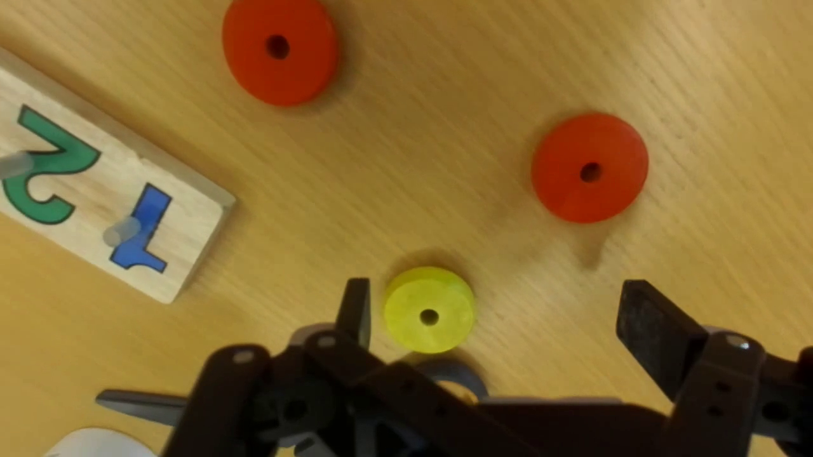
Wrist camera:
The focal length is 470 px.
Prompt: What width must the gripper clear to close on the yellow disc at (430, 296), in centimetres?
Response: 3.5 cm.

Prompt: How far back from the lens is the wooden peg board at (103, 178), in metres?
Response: 0.166 m.

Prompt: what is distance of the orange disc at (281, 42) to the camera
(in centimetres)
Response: 14.9 cm.

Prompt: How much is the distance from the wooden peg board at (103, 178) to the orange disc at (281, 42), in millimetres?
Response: 82 mm.

